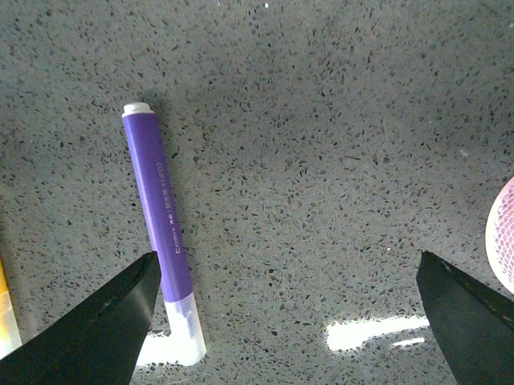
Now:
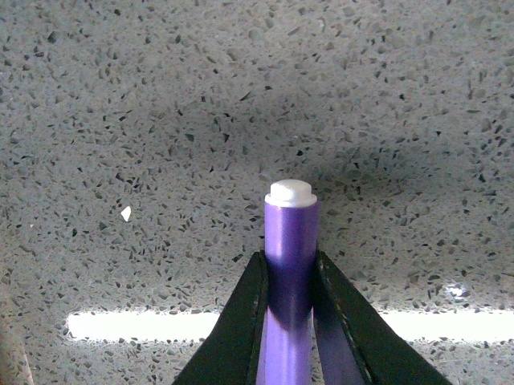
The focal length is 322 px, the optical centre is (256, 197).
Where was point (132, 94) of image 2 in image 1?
[102, 47]
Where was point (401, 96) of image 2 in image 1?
[266, 44]
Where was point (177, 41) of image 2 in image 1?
[131, 14]
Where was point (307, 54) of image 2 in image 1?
[209, 20]
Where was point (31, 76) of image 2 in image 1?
[36, 37]
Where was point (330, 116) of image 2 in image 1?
[226, 57]
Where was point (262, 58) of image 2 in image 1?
[183, 23]
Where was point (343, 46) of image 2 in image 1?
[230, 15]
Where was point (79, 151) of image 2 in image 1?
[67, 85]
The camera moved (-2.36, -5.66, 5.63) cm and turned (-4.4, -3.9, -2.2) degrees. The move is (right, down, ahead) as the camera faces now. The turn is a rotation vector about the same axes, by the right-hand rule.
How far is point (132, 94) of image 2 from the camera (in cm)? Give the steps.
In image 1: (102, 47)
Lens distortion: small
Without the rotation = (102, 47) rotated by (4.4, 3.9, 2.2) degrees = (129, 15)
Disparity in y = 15 - 94 = -79 px
Pixels from centre = 15 - 197 = -182 px
Depth = (focal length * move down - pixels from centre * move ahead) / disparity = (322 * (-5.66) - (-182) * 5.63) / (-79) = (-1822.52 - (-1024.66)) / (-79) = -797.86 / (-79) = 10.1 cm
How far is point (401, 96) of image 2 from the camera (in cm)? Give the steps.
In image 1: (266, 44)
Lens distortion: small
Without the rotation = (266, 44) rotated by (4.4, 3.9, 2.2) degrees = (296, 13)
Disparity in x = 296 - 401 = -105 px
Pixels from centre = 296 - 256 = 40 px
Depth = (focal length * move right - pixels from centre * move ahead) / disparity = (322 * (-2.36) - 40 * 5.63) / (-105) = (-759.92 - 225.2) / (-105) = -985.12 / (-105) = 9.4 cm
